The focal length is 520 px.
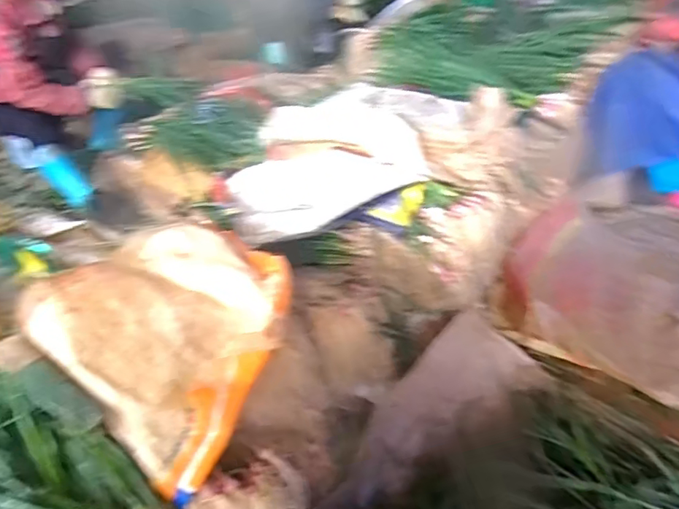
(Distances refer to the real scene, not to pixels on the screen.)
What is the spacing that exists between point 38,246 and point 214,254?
0.896 meters

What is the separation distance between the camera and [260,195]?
3.991 ft

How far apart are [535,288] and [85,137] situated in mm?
1757

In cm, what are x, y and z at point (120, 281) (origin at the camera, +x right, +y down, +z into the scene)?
(-37.4, 4.7, 89.5)

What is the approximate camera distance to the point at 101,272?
3.028 feet

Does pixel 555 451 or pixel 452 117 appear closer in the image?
pixel 555 451

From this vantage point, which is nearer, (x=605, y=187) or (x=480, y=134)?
(x=480, y=134)

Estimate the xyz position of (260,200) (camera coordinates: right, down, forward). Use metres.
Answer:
(-0.183, -0.124, 1.210)

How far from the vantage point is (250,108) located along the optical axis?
1807mm

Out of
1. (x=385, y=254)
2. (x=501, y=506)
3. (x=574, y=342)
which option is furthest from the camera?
(x=574, y=342)

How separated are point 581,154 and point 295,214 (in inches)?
41.98

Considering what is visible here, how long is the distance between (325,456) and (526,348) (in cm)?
61.6

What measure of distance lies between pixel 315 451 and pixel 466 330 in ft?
1.649

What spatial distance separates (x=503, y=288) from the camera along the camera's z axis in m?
1.354

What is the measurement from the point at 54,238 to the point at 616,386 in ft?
5.072

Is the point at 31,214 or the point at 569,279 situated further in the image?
the point at 31,214

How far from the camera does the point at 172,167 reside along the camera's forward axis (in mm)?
1728

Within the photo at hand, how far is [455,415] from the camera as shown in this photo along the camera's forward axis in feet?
3.441

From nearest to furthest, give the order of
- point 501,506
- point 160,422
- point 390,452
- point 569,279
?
point 160,422, point 501,506, point 390,452, point 569,279

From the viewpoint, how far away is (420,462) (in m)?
0.946

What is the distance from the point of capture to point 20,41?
1849 millimetres

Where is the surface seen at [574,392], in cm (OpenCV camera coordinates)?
(48.9, 28.8, 109.4)

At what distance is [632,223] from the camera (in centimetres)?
170.3
